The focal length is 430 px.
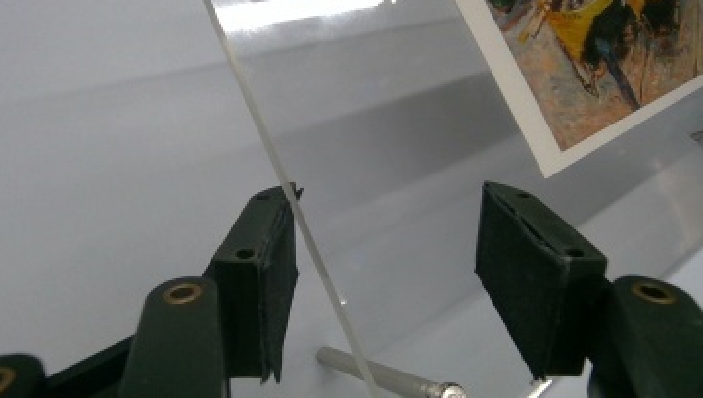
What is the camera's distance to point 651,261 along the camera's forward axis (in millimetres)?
219

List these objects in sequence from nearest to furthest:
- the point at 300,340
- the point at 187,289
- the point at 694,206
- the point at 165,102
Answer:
the point at 187,289 → the point at 300,340 → the point at 165,102 → the point at 694,206

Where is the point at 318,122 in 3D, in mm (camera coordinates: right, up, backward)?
(-17, 38, -210)

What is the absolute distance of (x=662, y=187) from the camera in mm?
256

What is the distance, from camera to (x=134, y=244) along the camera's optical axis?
16.1 centimetres

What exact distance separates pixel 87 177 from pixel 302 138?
0.307 ft

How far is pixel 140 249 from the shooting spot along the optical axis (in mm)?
160

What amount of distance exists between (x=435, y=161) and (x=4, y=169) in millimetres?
189

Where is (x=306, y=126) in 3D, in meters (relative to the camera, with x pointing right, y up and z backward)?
(-0.022, 0.036, -0.208)

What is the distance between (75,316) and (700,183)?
339 mm

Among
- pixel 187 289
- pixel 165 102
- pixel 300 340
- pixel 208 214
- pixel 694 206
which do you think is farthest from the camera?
pixel 694 206

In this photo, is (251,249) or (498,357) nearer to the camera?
(251,249)

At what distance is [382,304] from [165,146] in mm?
120

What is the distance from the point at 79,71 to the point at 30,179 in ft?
0.22

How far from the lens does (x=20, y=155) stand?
172 millimetres

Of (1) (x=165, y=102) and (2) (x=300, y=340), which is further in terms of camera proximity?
(1) (x=165, y=102)

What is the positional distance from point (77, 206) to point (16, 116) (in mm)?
58

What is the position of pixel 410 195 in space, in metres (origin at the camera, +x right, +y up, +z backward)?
(0.028, 0.002, -0.204)

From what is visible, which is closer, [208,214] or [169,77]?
[208,214]

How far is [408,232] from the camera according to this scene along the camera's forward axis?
19.4 cm

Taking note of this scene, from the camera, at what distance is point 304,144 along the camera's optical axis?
7.98 inches

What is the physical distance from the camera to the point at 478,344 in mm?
175

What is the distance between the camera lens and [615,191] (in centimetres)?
24.3
